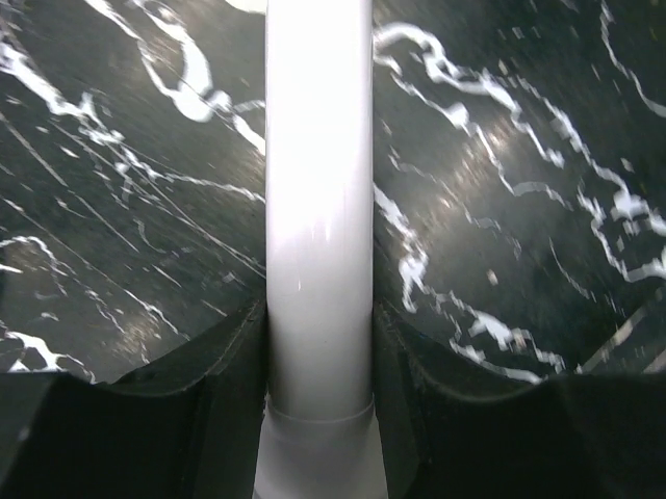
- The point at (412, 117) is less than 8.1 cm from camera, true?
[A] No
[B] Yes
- A
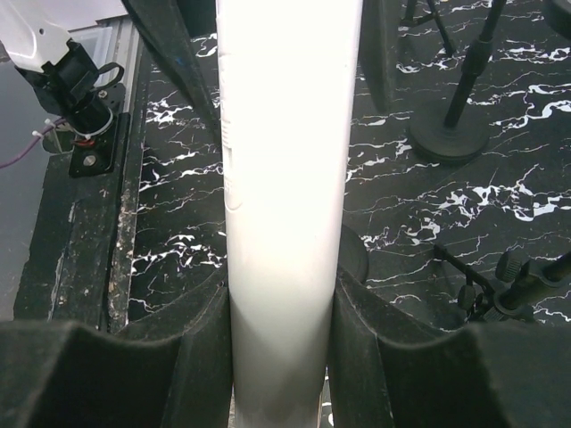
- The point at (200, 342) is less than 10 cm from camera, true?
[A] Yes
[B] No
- A
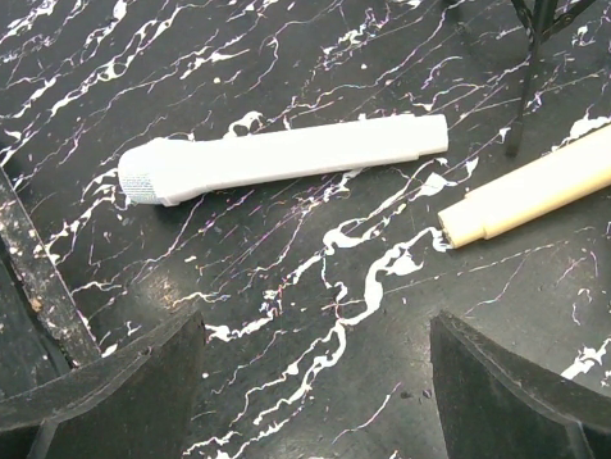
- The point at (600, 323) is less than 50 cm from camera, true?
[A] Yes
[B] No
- A
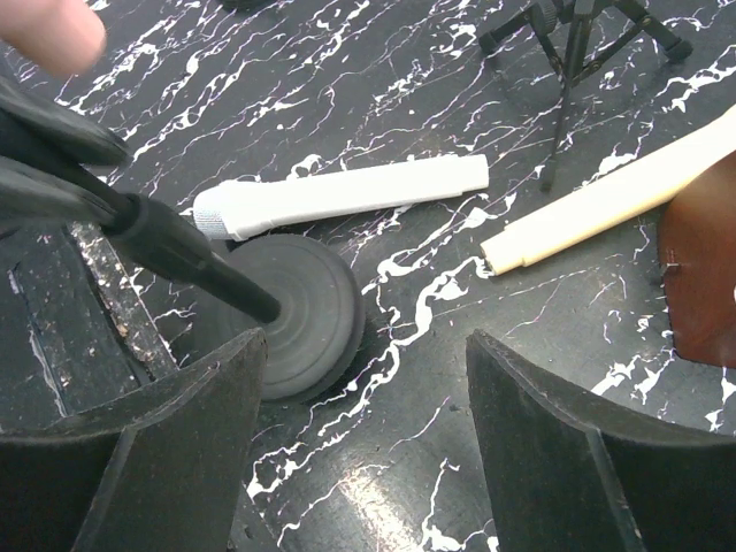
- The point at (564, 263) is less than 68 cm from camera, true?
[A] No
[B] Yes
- B
